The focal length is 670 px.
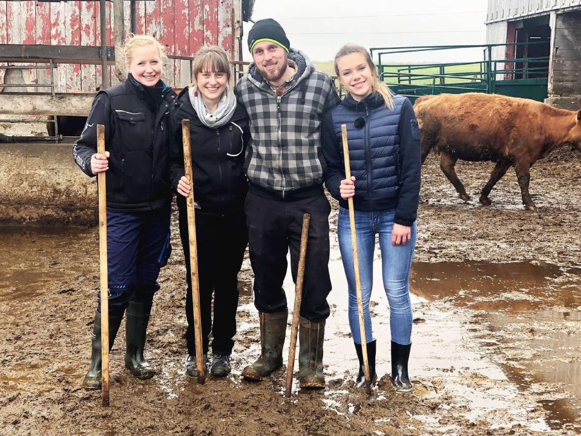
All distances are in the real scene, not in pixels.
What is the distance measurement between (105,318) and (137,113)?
109 cm

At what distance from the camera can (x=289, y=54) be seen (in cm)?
362

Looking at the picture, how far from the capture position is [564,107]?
1417 centimetres

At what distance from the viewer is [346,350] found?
426 centimetres

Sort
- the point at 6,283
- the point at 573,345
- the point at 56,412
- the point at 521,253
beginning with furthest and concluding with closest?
1. the point at 521,253
2. the point at 6,283
3. the point at 573,345
4. the point at 56,412

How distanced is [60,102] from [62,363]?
517 cm

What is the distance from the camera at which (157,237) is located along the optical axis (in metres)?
3.73

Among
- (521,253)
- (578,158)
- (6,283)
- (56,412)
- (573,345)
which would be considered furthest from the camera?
(578,158)

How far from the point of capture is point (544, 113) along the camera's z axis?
932cm

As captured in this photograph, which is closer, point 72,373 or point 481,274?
point 72,373

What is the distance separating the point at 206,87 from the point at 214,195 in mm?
580

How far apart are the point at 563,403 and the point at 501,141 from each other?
21.0 ft

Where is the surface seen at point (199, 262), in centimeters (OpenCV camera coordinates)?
(-51, 25, 377)

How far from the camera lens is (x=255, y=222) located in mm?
3643

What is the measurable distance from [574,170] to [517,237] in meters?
4.86

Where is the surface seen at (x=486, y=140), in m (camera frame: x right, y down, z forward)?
(2.75, -1.09, 9.38)

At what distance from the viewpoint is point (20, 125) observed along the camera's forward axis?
12523mm

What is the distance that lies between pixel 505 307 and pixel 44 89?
10751 mm

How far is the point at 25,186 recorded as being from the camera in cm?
777

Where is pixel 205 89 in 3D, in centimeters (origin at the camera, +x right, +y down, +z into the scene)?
(-45, -68, 356)

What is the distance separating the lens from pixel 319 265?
3670 millimetres

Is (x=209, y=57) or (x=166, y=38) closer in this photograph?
(x=209, y=57)

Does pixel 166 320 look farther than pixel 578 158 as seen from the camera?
No
